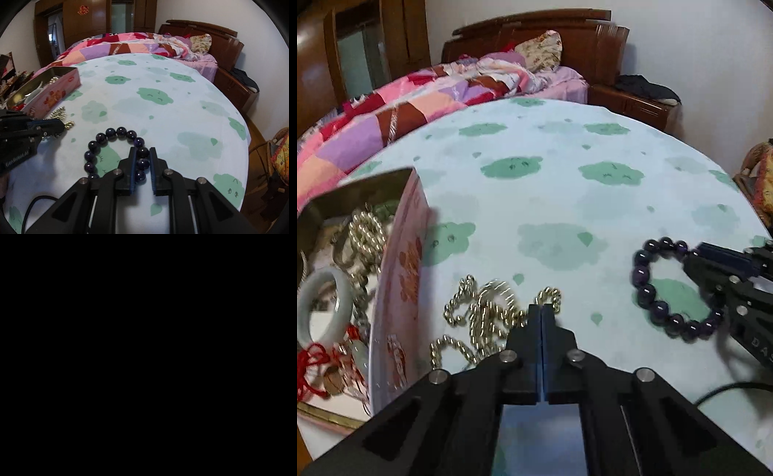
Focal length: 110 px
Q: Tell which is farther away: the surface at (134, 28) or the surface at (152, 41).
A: The surface at (134, 28)
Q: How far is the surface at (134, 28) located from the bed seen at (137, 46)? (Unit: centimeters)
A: ~243.2cm
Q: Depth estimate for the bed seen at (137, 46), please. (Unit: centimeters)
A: ~80.1cm
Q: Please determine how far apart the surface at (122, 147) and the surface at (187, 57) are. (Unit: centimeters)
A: ~114.6cm
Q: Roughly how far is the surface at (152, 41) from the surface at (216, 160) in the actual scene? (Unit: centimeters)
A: ~122.9cm
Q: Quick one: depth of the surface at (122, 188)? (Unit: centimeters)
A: ~6.6cm
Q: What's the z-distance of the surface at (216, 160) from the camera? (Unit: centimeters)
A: ~11.0cm
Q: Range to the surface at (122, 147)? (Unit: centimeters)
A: ~13.1cm
